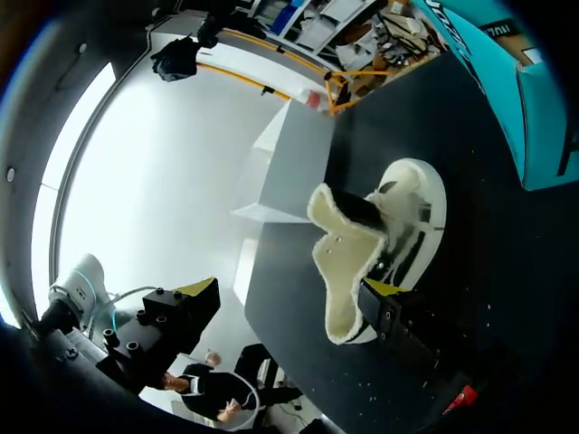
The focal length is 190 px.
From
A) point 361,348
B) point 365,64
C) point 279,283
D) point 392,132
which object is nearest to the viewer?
point 361,348

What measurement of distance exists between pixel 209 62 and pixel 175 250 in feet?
6.604

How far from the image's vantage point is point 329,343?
0.272 metres

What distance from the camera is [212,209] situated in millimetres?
1473

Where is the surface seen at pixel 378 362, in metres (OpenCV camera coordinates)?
(0.118, 0.198, 0.180)

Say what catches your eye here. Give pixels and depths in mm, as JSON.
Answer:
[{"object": "white box", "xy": [289, 154], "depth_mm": 416}]

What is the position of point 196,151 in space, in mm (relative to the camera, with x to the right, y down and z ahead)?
(-803, -543, 1429)

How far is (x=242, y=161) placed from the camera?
5.292 feet

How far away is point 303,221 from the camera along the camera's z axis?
0.472 m

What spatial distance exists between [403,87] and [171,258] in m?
1.664

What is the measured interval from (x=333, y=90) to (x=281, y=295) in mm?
2213

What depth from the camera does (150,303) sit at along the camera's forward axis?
63mm

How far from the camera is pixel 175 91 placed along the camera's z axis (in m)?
1.327

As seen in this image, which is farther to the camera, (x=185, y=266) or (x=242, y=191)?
(x=185, y=266)

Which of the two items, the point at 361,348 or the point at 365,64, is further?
the point at 365,64

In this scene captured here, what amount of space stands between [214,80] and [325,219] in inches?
81.80

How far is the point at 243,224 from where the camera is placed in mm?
1580

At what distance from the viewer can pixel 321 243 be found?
0.220 m
